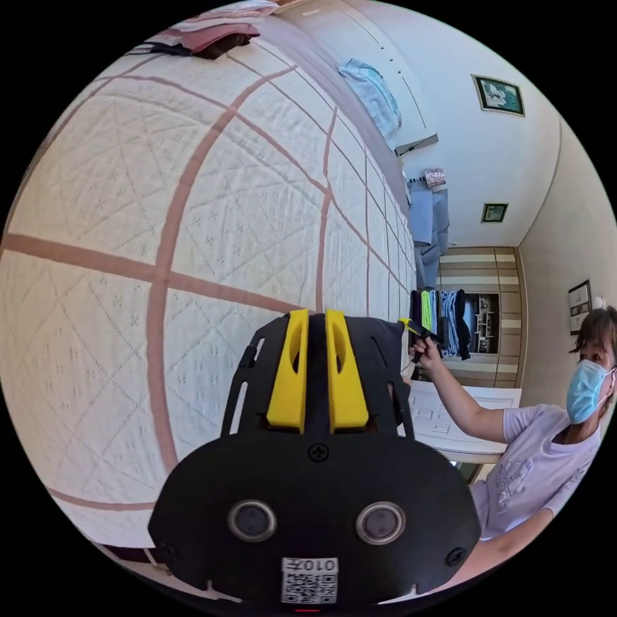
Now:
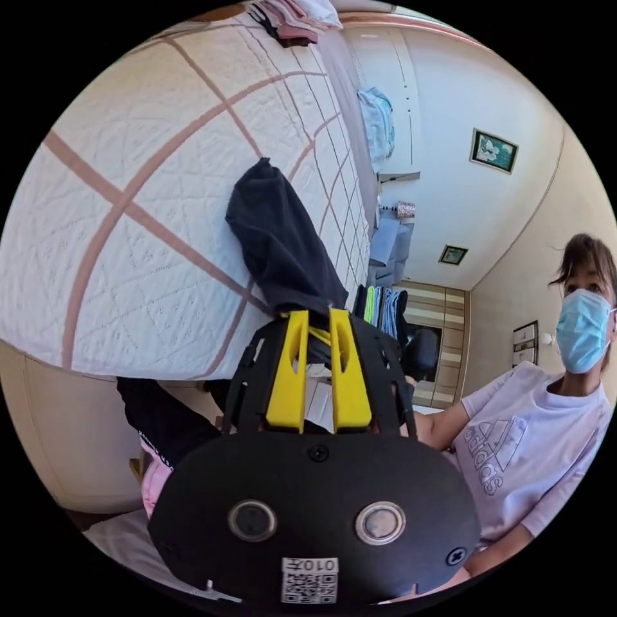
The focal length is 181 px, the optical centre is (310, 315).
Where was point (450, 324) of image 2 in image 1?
[506, 287]
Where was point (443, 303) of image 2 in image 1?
[495, 264]
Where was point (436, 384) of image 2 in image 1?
[499, 355]
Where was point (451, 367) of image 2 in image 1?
[512, 335]
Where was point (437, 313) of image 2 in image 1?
[490, 278]
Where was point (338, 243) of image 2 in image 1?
[386, 278]
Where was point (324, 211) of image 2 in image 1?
[366, 265]
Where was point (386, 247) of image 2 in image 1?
[426, 222]
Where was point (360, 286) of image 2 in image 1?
[413, 293]
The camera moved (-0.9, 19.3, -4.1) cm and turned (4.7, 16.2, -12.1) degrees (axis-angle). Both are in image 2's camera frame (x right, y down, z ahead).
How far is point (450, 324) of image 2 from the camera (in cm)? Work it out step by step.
Match in image 1: (506, 287)
Lens distortion: too large to triangulate
Depth ≈ 292.6 cm
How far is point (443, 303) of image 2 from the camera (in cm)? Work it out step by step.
Match in image 1: (495, 264)
Lens distortion: too large to triangulate
Depth ≈ 305.7 cm
